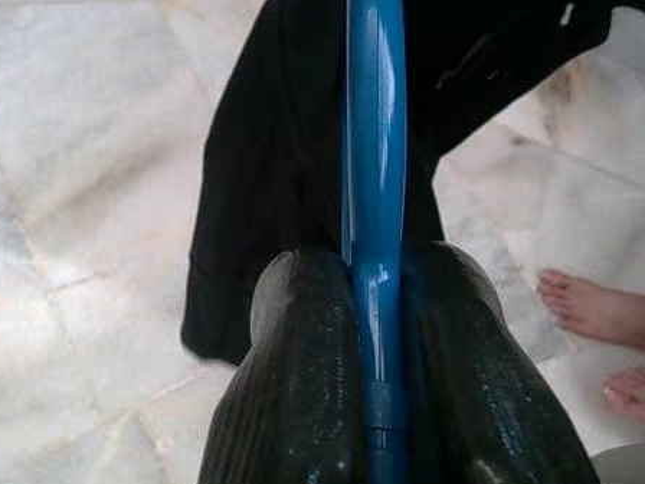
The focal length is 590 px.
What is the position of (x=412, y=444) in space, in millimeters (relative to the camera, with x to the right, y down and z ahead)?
(11, 24, 70)

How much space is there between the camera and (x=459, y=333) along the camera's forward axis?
0.224 ft

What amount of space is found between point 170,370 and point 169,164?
303mm

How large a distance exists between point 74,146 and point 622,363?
0.88 metres

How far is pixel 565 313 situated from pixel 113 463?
669mm

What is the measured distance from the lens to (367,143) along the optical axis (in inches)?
3.61

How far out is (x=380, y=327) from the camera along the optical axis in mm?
80

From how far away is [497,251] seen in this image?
36.59 inches

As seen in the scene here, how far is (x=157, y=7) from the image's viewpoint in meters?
0.98

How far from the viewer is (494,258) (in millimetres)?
924

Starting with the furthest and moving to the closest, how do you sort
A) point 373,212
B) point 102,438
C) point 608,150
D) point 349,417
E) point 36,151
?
point 608,150 > point 36,151 > point 102,438 > point 373,212 > point 349,417

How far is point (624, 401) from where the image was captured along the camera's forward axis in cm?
78.5

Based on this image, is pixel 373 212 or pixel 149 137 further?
pixel 149 137

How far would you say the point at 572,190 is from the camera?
1003 mm

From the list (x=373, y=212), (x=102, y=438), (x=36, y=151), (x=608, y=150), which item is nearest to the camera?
(x=373, y=212)

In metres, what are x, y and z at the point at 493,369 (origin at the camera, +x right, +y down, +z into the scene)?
(0.018, 0.014, 0.063)

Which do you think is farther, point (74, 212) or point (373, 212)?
point (74, 212)

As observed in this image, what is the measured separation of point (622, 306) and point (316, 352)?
92.7 centimetres

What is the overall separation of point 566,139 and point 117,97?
0.77 metres

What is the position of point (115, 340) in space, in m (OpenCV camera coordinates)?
(-0.265, 0.127, 0.750)

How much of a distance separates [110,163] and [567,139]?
78.3cm

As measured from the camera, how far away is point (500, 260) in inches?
36.41
